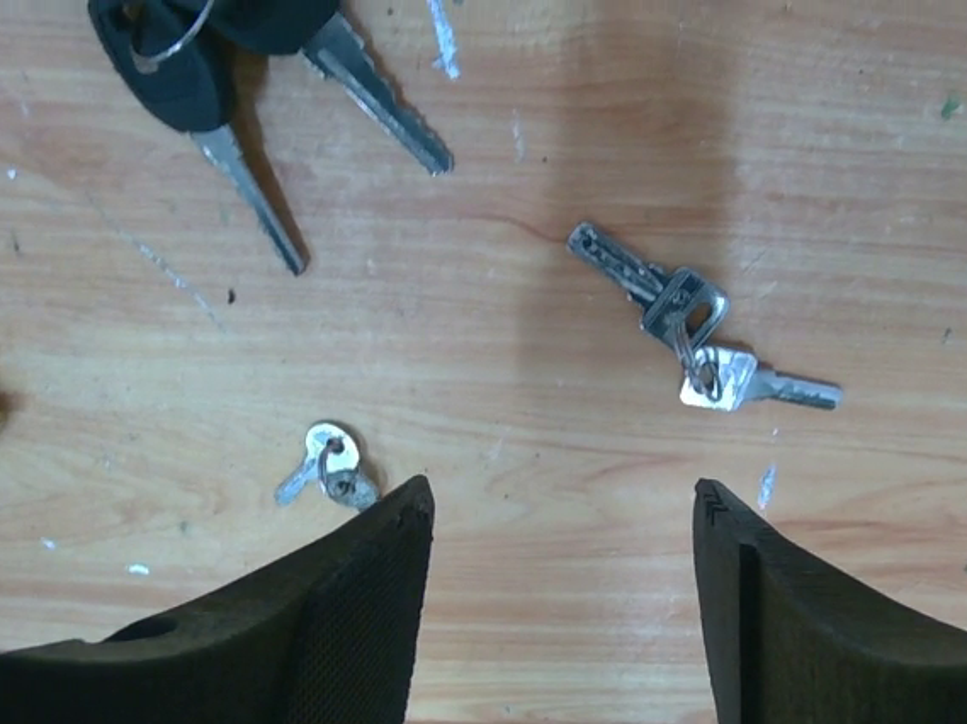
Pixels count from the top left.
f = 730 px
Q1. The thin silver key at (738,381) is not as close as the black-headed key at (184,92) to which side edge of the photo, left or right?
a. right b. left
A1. b.

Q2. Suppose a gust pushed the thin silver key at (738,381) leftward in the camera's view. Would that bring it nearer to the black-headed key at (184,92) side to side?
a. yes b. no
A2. a.

